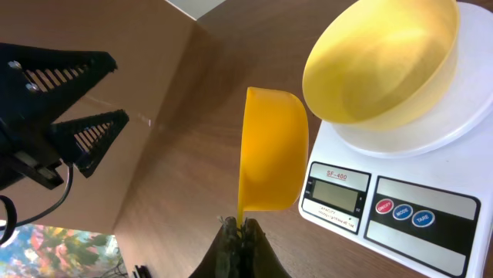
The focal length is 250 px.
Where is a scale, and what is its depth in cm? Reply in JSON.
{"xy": [397, 191], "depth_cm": 20.2}
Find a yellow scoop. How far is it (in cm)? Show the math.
Location: (274, 137)
Edges: (270, 209), (278, 91)
Size in pixels = sqrt((278 - 270)^2 + (209 - 91)^2) = 118 px
True size: about 5.1 cm
Depth = focal length * true size / size in pixels = 250 * 5.1 / 118 = 10.8 cm
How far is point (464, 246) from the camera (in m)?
0.16
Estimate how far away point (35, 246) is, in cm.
192.2
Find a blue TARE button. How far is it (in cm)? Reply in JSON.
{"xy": [424, 217], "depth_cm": 18.4}
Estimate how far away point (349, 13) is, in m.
0.23
